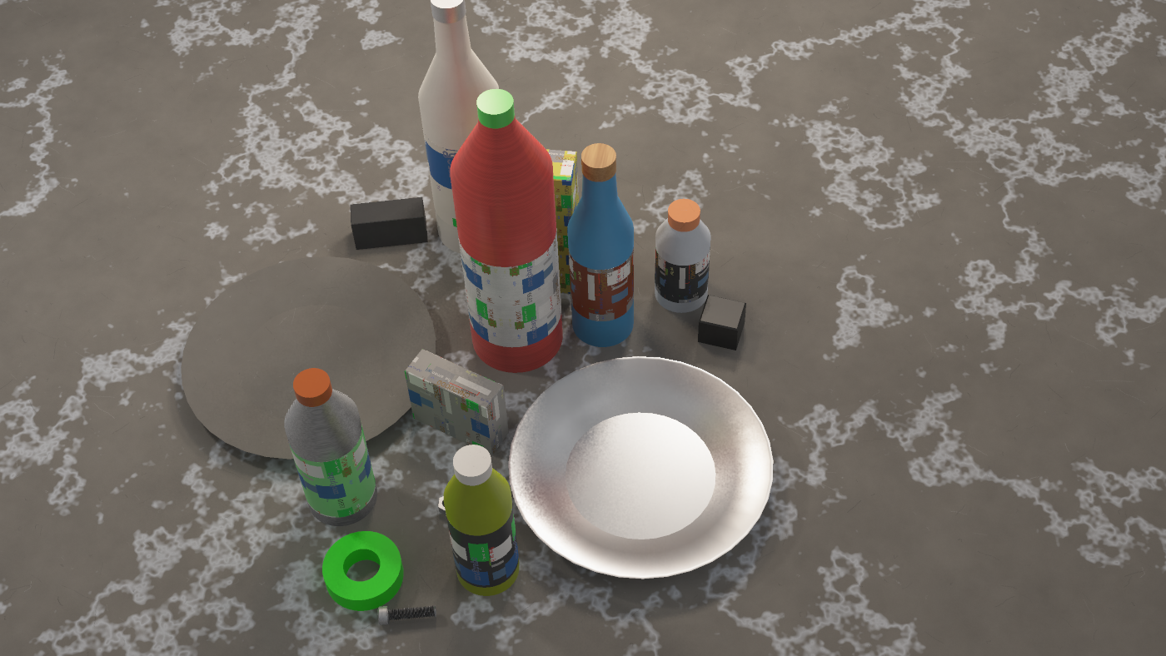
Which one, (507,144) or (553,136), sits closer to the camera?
(507,144)

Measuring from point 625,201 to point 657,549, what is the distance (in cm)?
41.9

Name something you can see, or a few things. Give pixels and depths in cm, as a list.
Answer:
- plate (640, 467): 141.0 cm

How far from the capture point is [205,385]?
146.9 cm

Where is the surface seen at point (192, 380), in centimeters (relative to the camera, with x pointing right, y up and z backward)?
(-36.8, -4.9, -147.0)

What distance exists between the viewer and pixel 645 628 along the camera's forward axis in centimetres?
131.4

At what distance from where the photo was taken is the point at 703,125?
1.685m

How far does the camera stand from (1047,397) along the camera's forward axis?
145.1 centimetres

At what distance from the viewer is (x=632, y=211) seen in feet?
5.283

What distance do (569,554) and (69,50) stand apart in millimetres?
895

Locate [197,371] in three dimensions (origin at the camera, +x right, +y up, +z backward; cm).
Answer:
(-36.5, -4.1, -147.7)

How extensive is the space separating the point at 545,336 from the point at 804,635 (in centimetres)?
36.6

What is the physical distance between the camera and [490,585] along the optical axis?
1.324 m

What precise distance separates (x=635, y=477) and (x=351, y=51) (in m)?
0.660

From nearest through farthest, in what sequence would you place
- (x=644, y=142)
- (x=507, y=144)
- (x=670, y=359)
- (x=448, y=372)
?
(x=507, y=144) → (x=448, y=372) → (x=670, y=359) → (x=644, y=142)

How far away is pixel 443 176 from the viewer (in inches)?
58.94

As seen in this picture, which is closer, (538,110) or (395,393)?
(395,393)

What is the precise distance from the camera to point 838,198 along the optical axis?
1613 millimetres
